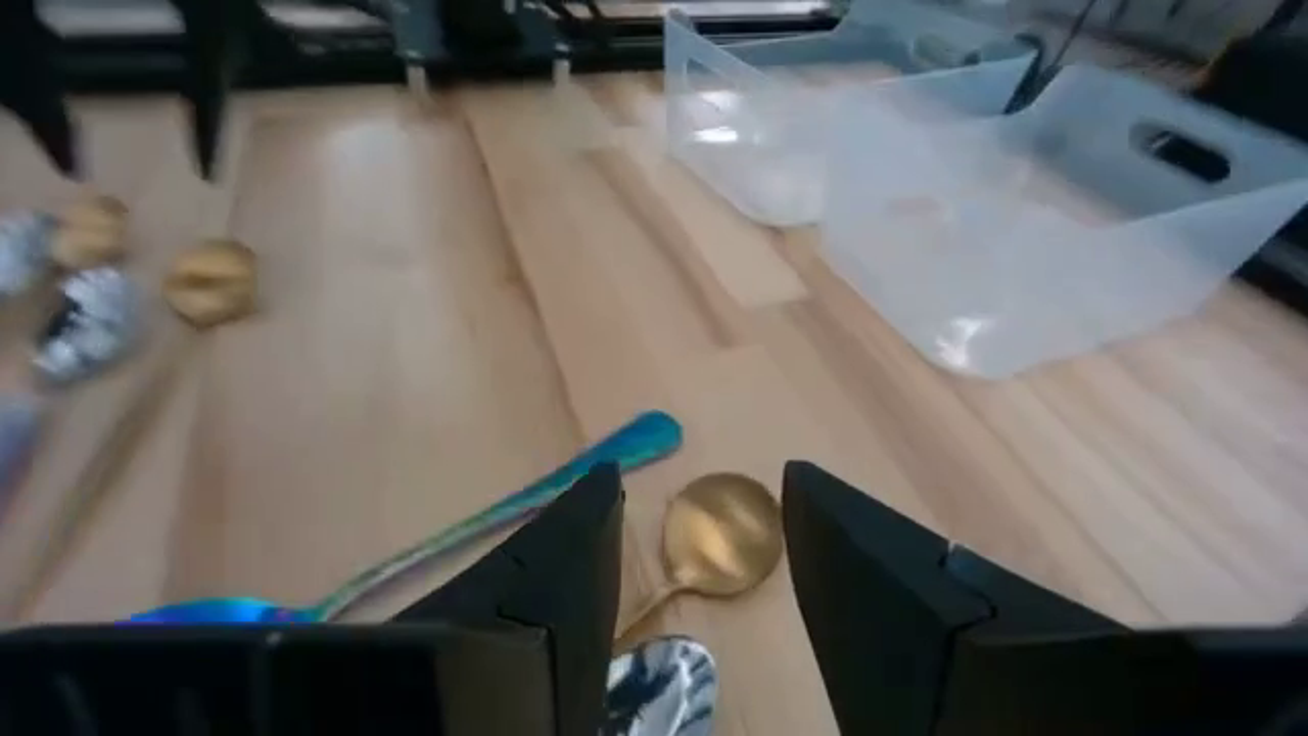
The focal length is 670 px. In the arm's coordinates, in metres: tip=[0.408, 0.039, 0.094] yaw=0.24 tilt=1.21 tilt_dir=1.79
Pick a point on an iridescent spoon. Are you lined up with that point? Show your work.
Iridescent spoon: at (642, 442)
Where the gripper would land if lowered straight down: (665, 717)
Gap right in the image ≈ -0.007 m
Gap up in the image ≈ 0.102 m
Image right, in the arm's axes = (cos(yaw), sin(yaw)) = (cos(0.24), sin(0.24)) = (0.971, 0.238)
Image up, in the arm's axes = (-sin(yaw), cos(yaw)) = (-0.238, 0.971)
Move = gap right · image right + gap up · image up = -0.007 · (0.971, 0.238) + 0.102 · (-0.238, 0.971) = (-0.031, 0.097) m
Goal = tip + move = (0.408, 0.039) + (-0.031, 0.097) = (0.377, 0.136) m
Length of the move = √((-0.031)² + 0.097²) = 0.102 m
Lined up (within 0.02 m)? 0.102 ≥ 0.02, so no
